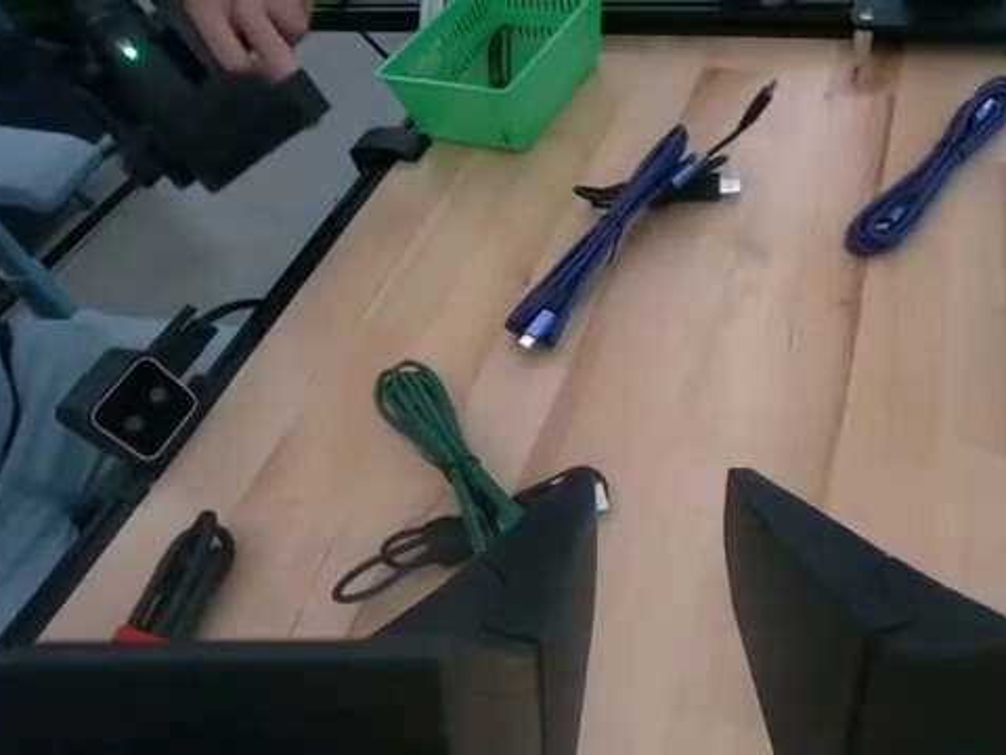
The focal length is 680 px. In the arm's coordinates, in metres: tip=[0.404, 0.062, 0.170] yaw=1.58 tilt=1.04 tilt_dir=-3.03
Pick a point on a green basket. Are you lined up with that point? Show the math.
Green basket: pixel (556, 45)
Spot straight below the gripper: (705, 732)
Error right in the image ~ -0.061 m
Error up in the image ~ 0.409 m
Image right, in the arm's axes = (cos(yaw), sin(yaw)) = (cos(1.58), sin(1.58)) = (-0.009, 1.000)
Image up, in the arm's axes = (-sin(yaw), cos(yaw)) = (-1.000, -0.009)
Move = error right * image right + error up * image up = -0.061 * (-0.009, 1.000) + 0.409 * (-1.000, -0.009) = (-0.408, -0.065) m
Goal = tip + move = (0.404, 0.062) + (-0.408, -0.065) = (-0.004, -0.003) m
Distance to move = sqrt((-0.408)**2 + (-0.065)**2) = 0.413 m
Lined up (within 0.02 m)? 0.413 >= 0.02, so no
